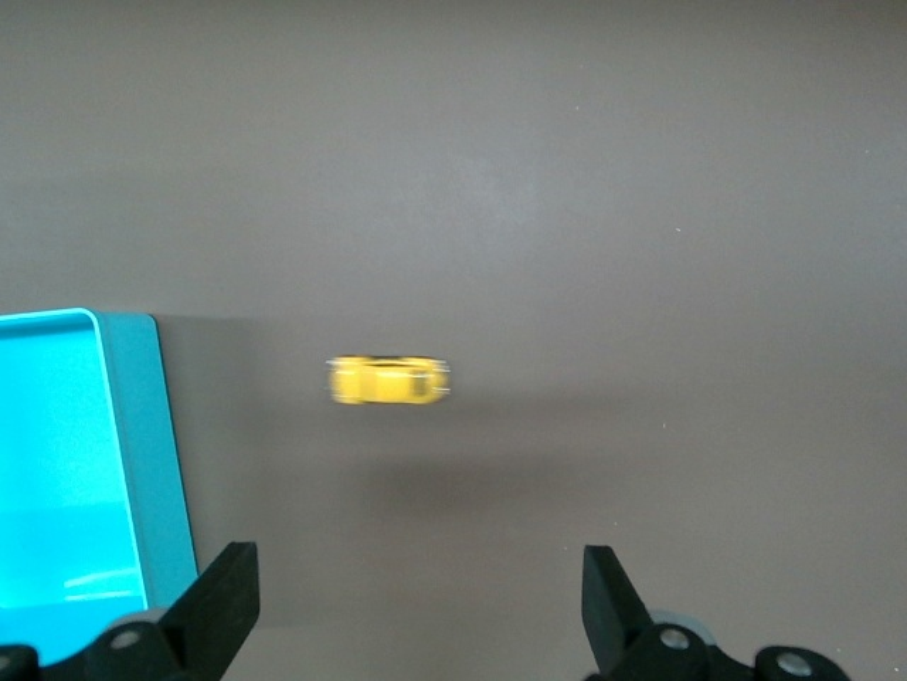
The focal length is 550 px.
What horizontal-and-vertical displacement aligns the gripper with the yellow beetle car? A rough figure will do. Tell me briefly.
0.08 meters left and 0.00 meters up, then it's aligned.
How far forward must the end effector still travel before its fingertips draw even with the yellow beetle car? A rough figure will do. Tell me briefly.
0.33 meters from the fingertips.
